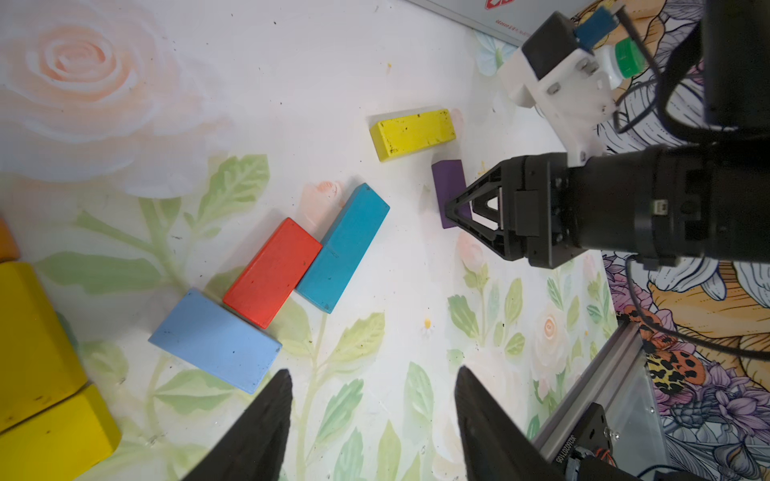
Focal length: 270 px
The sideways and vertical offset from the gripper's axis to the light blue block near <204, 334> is 9.3 centimeters left and 2.4 centimeters down.
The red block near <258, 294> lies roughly 10.0 centimeters from the fingertips.
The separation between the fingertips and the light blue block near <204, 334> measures 10.6 centimeters.
